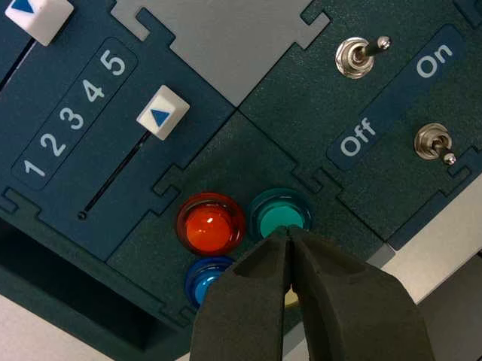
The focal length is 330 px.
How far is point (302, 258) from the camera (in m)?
0.106
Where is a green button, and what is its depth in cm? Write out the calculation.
Pixel: (279, 214)
Edge pixels: (260, 222), (299, 212)
Apparent span = √((299 − 260)² + (222 − 212)²) = 40 px
Real span ≈ 1.8 cm
Depth = focal length × real span / apparent span = 330 × 1.8 / 40 = 14.8 cm
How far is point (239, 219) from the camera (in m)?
0.153
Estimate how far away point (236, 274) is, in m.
0.089
